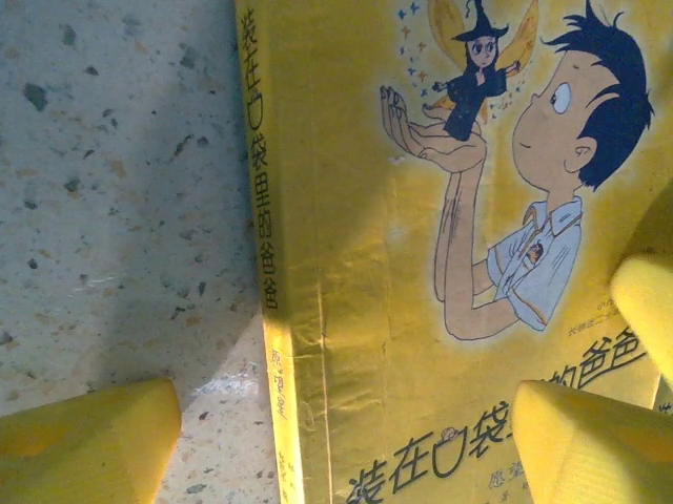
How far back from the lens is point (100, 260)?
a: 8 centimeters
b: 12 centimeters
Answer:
a
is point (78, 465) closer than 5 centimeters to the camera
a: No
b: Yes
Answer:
a
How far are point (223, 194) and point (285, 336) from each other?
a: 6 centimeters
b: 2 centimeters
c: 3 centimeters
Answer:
c
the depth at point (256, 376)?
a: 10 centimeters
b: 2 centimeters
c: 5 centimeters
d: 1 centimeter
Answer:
a
